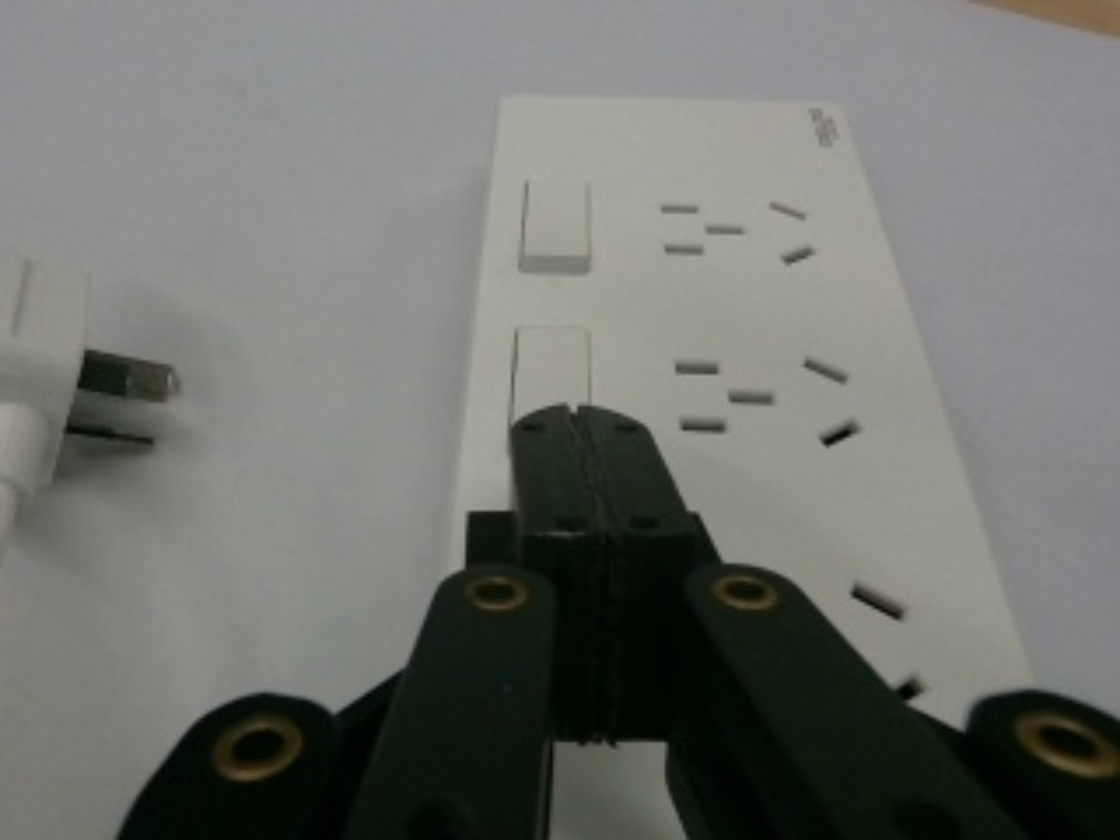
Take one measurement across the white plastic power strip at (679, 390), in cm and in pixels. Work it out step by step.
Actual size ≈ 8.3 cm
Opposite edges: (472, 368), (945, 420)
Size in pixels = √((945 - 472)² + (420 - 368)²) = 476 px
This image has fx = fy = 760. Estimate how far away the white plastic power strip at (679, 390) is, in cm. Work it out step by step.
Depth = focal length × actual size / size in pixels = 760 × 8.3 / 476 = 13.3 cm
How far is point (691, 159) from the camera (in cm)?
17.2
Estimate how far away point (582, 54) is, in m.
0.242
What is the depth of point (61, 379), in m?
0.132
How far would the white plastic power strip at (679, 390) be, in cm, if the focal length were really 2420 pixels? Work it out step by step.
Depth = focal length × actual size / size in pixels = 2420 × 8.3 / 476 = 42.2 cm
